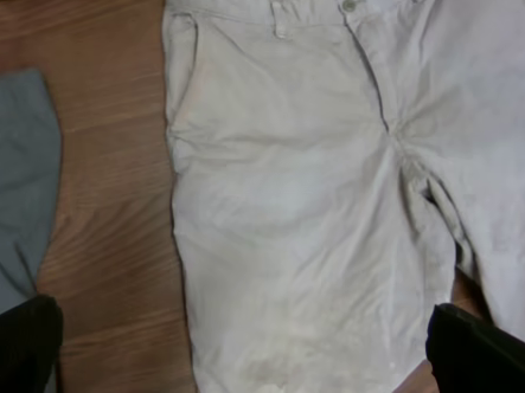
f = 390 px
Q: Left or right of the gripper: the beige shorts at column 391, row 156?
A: Right.
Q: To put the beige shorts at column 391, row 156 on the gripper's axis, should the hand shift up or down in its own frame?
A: Down.
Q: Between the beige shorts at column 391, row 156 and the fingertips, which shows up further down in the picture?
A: The fingertips.
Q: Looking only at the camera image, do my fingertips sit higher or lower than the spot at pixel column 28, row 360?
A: Higher.
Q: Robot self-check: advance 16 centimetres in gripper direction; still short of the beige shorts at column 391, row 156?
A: Yes.
